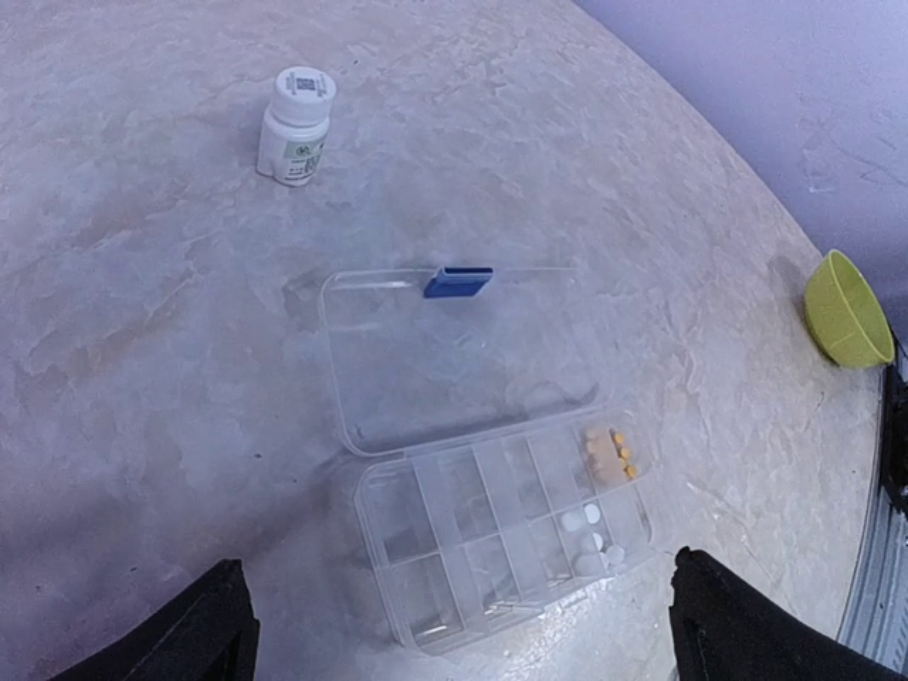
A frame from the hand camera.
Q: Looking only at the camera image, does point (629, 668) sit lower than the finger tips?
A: yes
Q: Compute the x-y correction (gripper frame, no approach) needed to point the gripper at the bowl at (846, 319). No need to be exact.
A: right by 31 cm; down by 4 cm
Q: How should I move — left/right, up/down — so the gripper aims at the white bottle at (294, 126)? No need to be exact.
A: left by 7 cm; up by 8 cm
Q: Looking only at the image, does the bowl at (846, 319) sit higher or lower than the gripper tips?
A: higher
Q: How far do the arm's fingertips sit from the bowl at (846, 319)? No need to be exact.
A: around 39 cm
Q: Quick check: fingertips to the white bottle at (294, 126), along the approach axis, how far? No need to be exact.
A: around 14 cm
